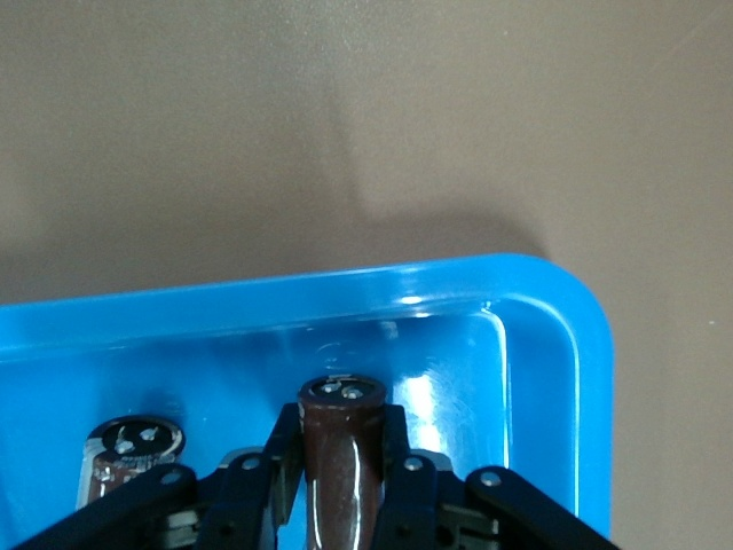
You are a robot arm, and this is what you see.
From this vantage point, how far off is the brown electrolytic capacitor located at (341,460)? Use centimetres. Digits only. 13.3
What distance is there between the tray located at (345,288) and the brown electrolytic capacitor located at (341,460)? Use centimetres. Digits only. 5.3
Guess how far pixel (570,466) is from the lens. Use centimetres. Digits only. 14.3
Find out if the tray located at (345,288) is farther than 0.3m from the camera no
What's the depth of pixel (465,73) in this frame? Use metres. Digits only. 0.146
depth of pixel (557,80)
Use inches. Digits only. 5.8
